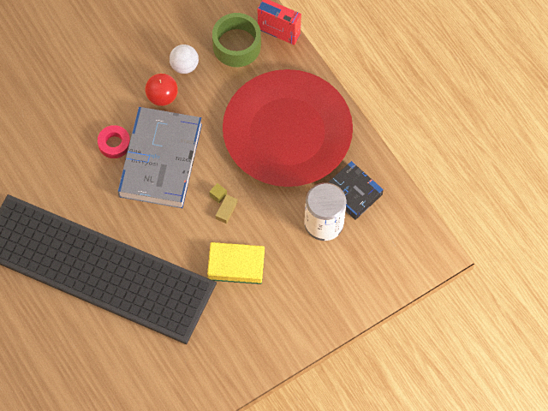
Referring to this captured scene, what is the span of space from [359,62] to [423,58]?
157 mm

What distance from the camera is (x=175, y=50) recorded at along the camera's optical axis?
310.8cm

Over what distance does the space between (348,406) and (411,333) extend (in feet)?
0.73

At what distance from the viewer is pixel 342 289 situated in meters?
2.97

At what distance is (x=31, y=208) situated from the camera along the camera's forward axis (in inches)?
118.54

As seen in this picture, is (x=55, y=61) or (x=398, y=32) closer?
(x=55, y=61)

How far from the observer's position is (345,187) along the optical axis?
118.91 inches

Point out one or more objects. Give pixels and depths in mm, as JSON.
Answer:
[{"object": "sponge", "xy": [235, 263], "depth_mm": 2955}]

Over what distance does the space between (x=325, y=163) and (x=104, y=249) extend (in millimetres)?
451

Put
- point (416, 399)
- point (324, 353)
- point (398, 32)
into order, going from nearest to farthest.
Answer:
point (324, 353), point (416, 399), point (398, 32)

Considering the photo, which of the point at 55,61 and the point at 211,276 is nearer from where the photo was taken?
the point at 211,276

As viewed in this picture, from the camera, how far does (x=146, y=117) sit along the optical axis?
3.07 meters

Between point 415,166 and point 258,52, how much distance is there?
762 millimetres

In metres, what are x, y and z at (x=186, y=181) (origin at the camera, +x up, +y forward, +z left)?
(0.044, 3.021, 0.165)

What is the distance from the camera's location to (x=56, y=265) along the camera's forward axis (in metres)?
2.97

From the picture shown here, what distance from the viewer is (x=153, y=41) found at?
3172 millimetres

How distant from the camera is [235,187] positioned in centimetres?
304.8

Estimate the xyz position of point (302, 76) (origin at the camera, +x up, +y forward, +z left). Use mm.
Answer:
(251, 3121, -56)
